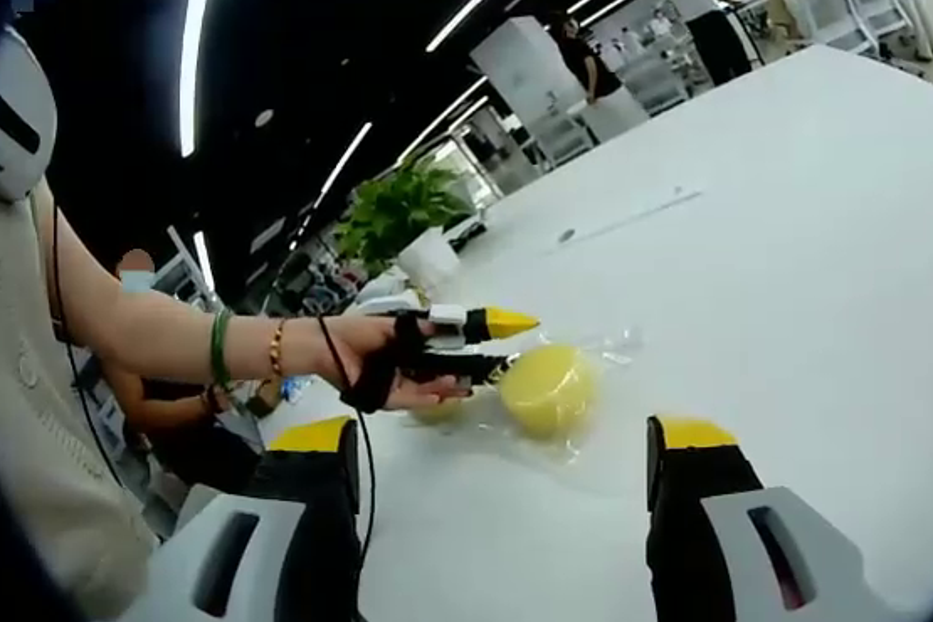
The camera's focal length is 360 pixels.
### The gripper is over the potted green plant at 400,209 and must go to the yellow silicone block at 550,389. Which way across the image should it move, left or right?
right

### With x increasing to the right across the image, is the x-coordinate of the potted green plant at 400,209 greater than that of the yellow silicone block at 550,389?
no

